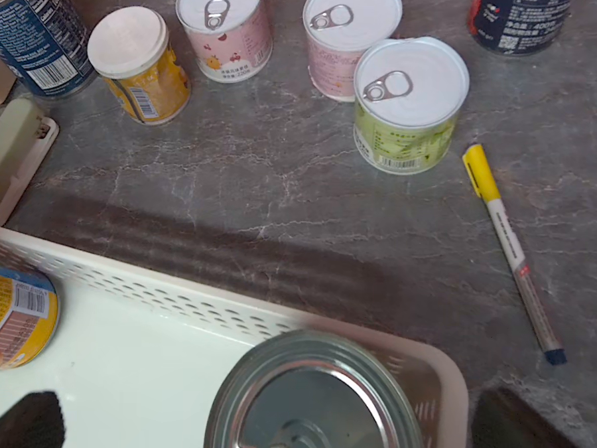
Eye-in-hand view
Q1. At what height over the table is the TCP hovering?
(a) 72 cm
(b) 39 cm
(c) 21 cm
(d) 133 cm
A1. (c)

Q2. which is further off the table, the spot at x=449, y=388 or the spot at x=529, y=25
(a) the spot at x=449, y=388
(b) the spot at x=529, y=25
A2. (a)

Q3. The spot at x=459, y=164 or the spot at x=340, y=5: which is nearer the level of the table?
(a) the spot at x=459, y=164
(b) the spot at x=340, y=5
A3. (a)

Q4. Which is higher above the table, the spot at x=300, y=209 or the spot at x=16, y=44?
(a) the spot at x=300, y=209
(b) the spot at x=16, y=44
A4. (b)

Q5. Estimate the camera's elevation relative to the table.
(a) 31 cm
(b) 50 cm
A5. (a)

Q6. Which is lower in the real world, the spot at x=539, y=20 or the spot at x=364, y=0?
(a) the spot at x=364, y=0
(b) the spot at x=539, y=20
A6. (b)

